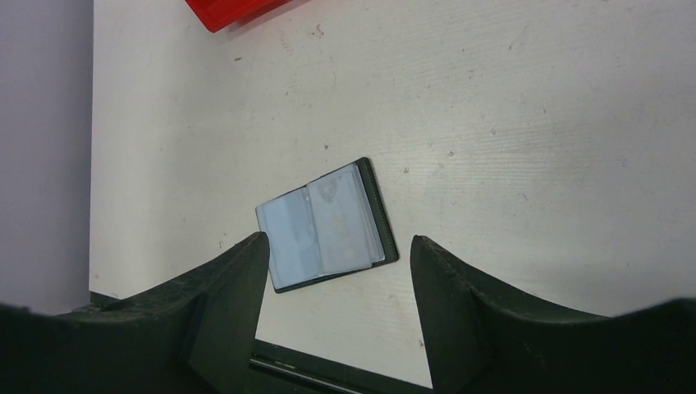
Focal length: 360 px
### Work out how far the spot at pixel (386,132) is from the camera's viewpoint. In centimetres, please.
Around 34 centimetres.

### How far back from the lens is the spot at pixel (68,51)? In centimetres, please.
The spot at pixel (68,51) sits about 67 centimetres away.

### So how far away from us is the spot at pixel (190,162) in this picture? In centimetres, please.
50 centimetres or so.

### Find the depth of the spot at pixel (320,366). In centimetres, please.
Around 38 centimetres.

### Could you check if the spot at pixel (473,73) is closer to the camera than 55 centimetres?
Yes.

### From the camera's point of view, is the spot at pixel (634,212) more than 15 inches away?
No.

